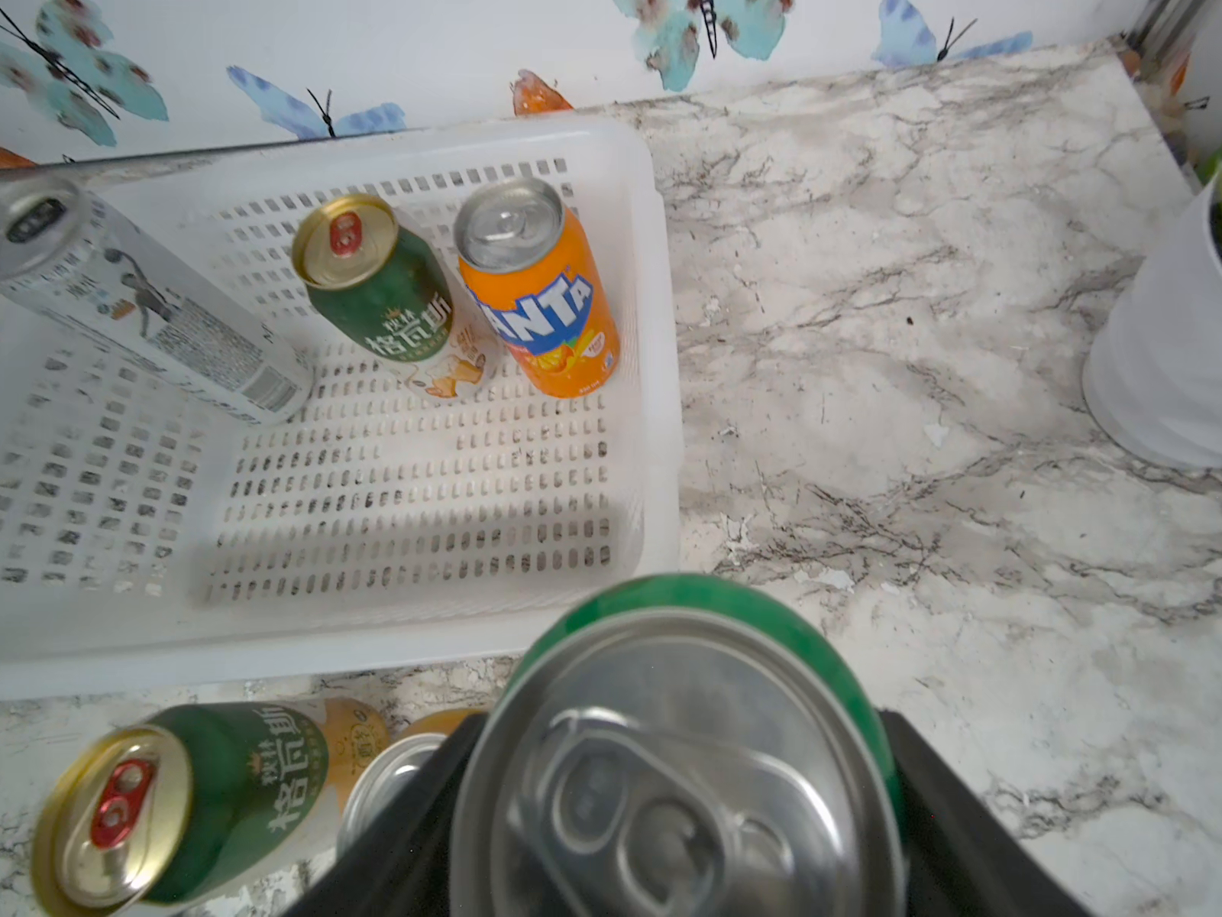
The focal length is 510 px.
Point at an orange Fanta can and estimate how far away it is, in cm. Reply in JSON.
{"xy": [529, 272], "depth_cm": 23.2}
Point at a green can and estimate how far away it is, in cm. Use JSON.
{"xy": [382, 288], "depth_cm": 24.4}
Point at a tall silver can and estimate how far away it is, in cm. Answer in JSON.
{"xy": [188, 335], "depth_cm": 27.1}
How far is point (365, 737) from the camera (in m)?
0.252
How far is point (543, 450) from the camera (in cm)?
32.6
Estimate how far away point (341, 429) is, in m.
0.344
